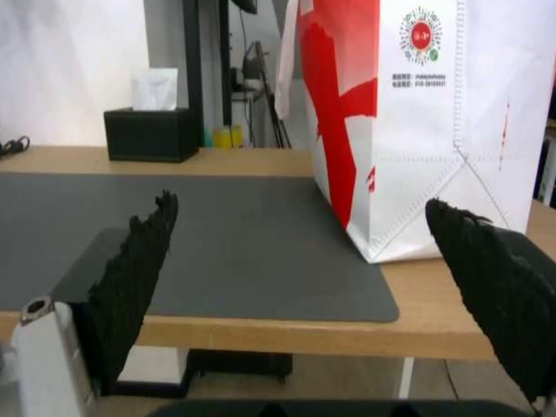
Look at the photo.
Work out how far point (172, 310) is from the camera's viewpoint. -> 29.0 centimeters
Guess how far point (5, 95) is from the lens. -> 89.5 centimeters
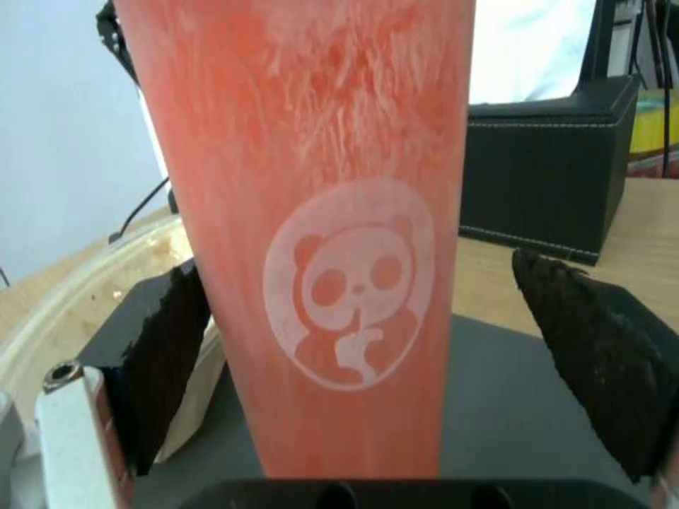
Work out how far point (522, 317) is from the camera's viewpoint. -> 23.3 centimeters
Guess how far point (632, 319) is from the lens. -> 8.0 centimeters
